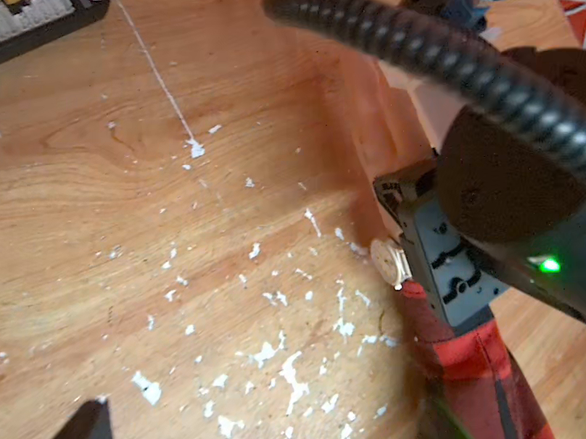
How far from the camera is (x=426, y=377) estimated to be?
39.1cm

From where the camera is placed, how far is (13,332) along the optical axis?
25.6 cm

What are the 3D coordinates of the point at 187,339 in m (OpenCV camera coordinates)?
(-0.065, 0.066, 0.303)

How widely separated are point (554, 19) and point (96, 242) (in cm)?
59.9

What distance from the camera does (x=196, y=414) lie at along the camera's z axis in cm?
29.9

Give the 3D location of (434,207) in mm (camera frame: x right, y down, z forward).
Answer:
(68, -7, 246)

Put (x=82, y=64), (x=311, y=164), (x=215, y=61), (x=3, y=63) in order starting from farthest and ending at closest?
(x=311, y=164) > (x=215, y=61) > (x=82, y=64) > (x=3, y=63)

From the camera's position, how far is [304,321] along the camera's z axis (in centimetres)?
34.7

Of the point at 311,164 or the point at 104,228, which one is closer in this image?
the point at 104,228

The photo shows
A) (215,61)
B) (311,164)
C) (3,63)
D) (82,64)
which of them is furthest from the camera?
(311,164)

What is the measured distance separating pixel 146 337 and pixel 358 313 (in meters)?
0.155

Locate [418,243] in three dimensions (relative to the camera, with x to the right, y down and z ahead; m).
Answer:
(0.061, 0.009, 0.249)

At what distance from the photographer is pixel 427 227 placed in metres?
0.247

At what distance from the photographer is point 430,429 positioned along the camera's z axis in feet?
0.302

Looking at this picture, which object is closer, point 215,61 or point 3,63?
point 3,63

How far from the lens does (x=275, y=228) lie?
0.348 meters

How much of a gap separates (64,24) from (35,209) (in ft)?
0.352

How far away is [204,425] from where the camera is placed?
0.301 meters

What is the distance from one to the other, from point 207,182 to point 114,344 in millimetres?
109

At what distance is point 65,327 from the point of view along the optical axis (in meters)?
0.269

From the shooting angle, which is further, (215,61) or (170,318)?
(215,61)

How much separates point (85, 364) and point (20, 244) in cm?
7.1

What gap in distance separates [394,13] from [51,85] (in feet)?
0.852
